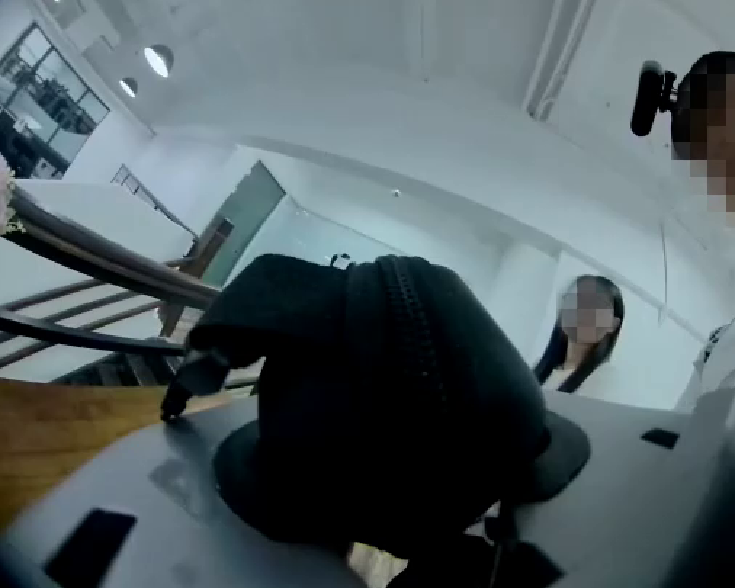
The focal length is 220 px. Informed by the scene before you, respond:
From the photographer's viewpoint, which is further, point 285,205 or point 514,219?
point 285,205

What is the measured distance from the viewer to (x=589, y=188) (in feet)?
3.41

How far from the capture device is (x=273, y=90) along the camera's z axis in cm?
200.9

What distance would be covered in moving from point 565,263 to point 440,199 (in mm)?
956

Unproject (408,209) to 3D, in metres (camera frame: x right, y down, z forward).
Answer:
(0.618, -1.295, 3.163)

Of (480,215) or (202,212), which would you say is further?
(202,212)

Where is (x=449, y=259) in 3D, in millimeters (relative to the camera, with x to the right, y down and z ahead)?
(1249, -526, 3164)

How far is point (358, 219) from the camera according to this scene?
11.695ft

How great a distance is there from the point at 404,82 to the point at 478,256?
2552 millimetres

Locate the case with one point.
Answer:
(381, 379)

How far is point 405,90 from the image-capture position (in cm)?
158.8

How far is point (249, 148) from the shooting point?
8.287 ft

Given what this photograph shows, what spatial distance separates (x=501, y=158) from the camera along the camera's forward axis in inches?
49.09

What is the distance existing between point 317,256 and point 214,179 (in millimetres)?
1900

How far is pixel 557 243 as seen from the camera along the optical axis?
1064mm

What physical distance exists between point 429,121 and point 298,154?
4.058 ft

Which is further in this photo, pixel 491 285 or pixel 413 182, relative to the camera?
pixel 491 285

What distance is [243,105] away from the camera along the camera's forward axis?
2.10m
